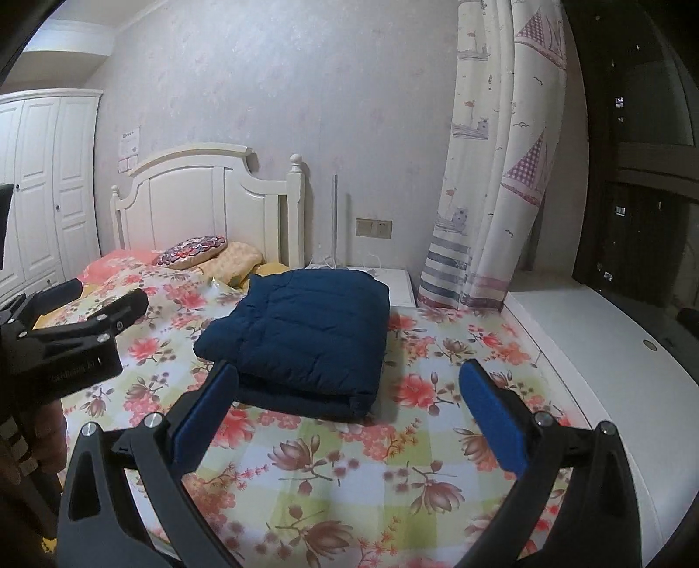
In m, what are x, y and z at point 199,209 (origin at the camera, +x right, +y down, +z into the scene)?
(-0.864, -0.453, 1.358)

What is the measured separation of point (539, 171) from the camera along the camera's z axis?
448 millimetres

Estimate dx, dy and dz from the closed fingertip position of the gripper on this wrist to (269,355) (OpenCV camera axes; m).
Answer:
(-0.102, 0.051, 0.199)

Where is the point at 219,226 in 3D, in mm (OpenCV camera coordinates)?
(-729, -344, 1382)

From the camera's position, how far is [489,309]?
2.088 feet

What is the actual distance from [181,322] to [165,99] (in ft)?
5.40

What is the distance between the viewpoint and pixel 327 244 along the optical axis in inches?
54.16

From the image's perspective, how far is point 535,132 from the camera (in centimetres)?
41.0

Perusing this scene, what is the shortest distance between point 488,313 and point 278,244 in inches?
42.20

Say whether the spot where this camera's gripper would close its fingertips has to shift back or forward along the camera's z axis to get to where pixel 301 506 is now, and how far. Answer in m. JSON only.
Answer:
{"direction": "forward", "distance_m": 0.093}

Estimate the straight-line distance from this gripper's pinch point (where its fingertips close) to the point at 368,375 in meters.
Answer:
0.22

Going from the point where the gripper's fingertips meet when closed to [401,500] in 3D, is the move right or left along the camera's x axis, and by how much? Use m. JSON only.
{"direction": "right", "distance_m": 0.059}

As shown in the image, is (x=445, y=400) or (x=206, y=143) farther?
(x=206, y=143)

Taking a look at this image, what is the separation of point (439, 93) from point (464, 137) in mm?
388

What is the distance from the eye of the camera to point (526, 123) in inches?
16.18

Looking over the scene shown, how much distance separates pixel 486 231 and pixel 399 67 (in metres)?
1.01

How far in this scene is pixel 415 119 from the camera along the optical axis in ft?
3.52

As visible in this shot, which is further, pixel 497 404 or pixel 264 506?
pixel 264 506

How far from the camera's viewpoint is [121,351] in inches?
15.82

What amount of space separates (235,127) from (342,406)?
147.2cm

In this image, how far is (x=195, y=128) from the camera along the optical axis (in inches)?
47.78

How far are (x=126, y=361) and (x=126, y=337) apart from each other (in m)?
0.07

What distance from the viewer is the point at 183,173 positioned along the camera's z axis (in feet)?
4.21

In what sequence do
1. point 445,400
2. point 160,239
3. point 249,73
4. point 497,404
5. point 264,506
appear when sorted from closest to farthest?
point 497,404 < point 264,506 < point 445,400 < point 249,73 < point 160,239

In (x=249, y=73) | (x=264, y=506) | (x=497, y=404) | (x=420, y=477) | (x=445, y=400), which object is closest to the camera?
(x=497, y=404)

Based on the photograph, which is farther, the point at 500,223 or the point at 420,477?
the point at 500,223

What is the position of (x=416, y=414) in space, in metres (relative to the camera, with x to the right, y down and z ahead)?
(0.099, 0.185, 0.353)
